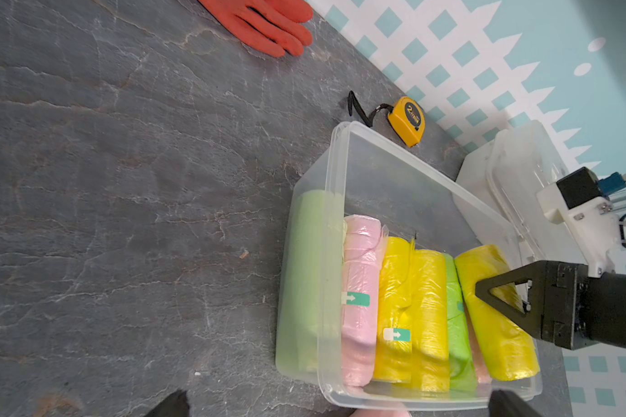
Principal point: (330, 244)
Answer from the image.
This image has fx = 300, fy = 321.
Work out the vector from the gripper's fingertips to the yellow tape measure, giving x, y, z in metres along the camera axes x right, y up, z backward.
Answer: (0.100, 0.212, -0.338)
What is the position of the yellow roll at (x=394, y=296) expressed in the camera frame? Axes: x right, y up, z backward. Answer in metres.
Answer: (0.055, -0.050, -0.287)
